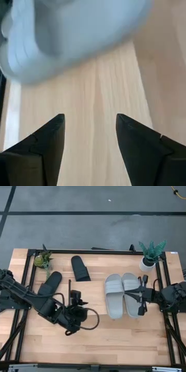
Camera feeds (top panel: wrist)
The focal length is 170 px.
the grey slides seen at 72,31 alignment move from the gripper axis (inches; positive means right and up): [-0.5, +2.3]
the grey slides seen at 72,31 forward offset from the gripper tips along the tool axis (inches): 5.7
